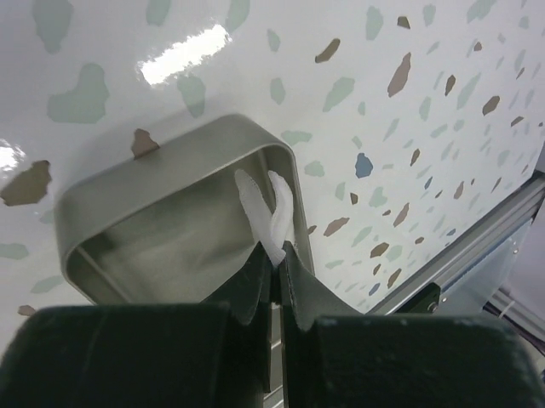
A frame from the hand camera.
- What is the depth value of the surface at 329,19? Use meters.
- 0.14 m
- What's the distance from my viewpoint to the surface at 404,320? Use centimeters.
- 3 cm
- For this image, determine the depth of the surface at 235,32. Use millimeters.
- 119 mm
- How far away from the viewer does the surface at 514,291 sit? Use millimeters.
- 593 mm
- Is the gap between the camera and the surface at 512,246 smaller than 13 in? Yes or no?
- no
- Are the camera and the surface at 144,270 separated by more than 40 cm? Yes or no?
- no
